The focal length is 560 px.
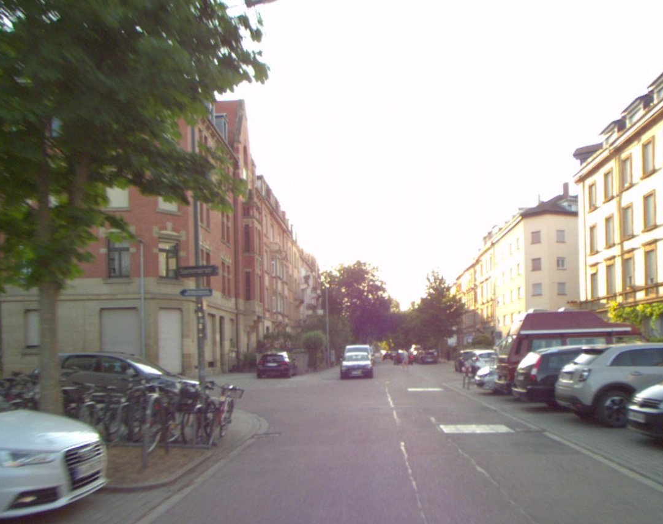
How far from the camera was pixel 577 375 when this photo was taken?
10.0 meters

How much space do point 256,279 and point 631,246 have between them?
26339 millimetres

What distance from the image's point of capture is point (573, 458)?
775 cm

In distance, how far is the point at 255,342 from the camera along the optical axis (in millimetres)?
44693

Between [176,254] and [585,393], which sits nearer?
[585,393]

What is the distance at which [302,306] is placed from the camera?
7437cm

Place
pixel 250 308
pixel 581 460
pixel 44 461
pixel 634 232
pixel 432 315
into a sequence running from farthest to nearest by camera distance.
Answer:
pixel 432 315 → pixel 250 308 → pixel 634 232 → pixel 581 460 → pixel 44 461

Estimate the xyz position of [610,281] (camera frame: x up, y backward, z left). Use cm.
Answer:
(-149, -3967, -2043)

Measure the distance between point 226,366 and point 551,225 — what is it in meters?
40.4

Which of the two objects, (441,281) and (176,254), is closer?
(176,254)

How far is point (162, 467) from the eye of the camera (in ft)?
24.8

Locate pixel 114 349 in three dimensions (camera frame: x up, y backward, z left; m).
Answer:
(-4.59, -29.00, 11.00)

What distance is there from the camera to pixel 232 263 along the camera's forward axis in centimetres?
3998

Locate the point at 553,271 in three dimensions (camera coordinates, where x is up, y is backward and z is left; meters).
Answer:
(-1.20, -59.90, -24.32)

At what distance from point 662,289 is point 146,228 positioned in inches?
1153

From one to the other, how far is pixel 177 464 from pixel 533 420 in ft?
25.6

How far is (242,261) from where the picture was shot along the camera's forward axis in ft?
136

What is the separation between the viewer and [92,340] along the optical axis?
28.9 meters

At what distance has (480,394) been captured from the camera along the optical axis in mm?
18402

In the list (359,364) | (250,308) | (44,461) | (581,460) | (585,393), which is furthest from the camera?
(250,308)

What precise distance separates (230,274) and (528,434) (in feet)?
104

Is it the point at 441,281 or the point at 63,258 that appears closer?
the point at 63,258

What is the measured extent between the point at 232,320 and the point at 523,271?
37279 millimetres
